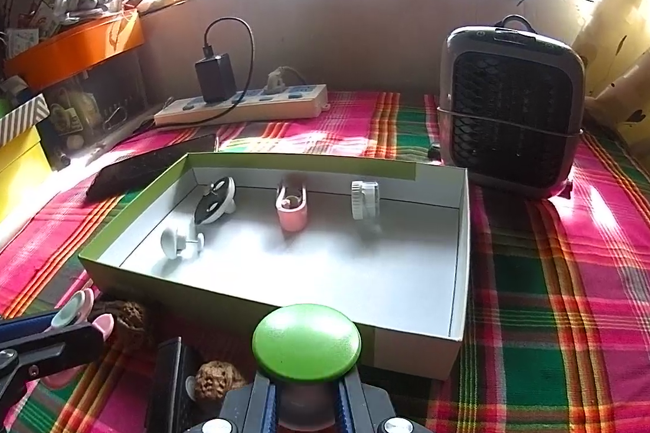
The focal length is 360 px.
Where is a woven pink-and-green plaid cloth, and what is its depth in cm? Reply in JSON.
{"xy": [607, 356], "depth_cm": 14.7}
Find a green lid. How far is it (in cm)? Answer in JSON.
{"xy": [299, 343], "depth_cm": 10.7}
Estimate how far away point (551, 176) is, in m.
0.226
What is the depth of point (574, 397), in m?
0.137
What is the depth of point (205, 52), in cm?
44.3
